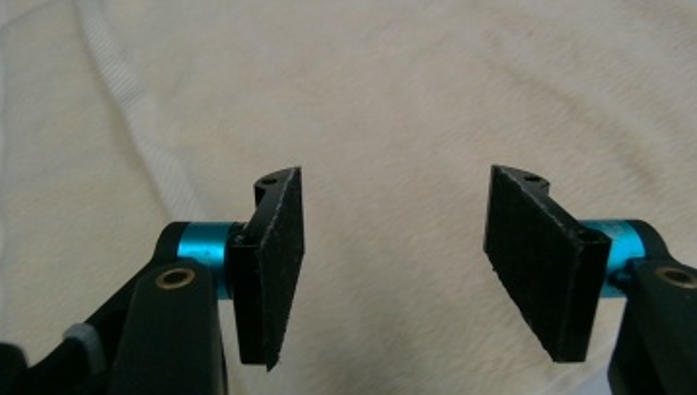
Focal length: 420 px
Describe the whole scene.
Two black gripper jaws with shiny blue collars reach in from the lower left and lower right, with an open gap between them. Behind them is a soft, cream-coloured cloth with a paler woven band running down its left side. Nothing is being held between the jaws.
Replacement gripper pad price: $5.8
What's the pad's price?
The replacement gripper pad costs $5.8.
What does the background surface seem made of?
Soft, fuzzy fabric
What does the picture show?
An open two-fingered black gripper with blue metallic parts is held over a cream-coloured, towel-like cloth.
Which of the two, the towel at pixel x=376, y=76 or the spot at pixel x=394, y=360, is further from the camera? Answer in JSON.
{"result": "towel at pixel x=376, y=76"}
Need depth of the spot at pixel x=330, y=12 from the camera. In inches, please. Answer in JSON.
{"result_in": 9.8}
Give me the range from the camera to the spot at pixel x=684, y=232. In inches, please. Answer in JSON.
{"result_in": 6.6}
